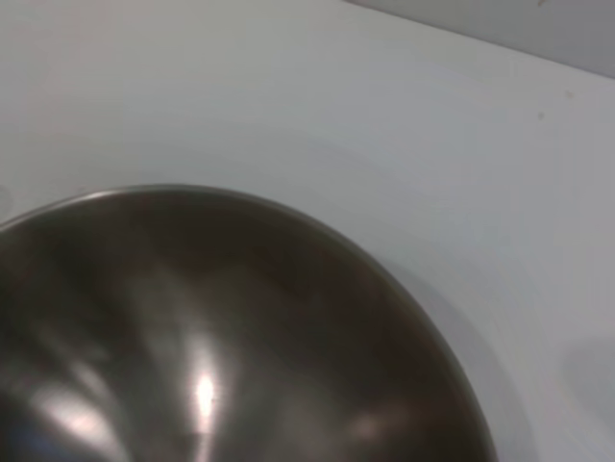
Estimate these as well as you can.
So is the point at (256, 128) further from the camera than 20 inches, would you say? Return JSON. Answer: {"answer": false}
What is the direct line distance between the point at (487, 28) and the point at (423, 80)? Report lengths in inches. A rough figure will do. Return JSON. Answer: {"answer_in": 2}
What's the straight distance from the point at (404, 123) over to the point at (74, 132)? Report lengths in inches. A rough figure will do. Return JSON. Answer: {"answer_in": 7}
How far is the point at (504, 132) from me, looking through this camera? Report lengths in inches. A rough figure will do. Return JSON. Answer: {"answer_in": 13}
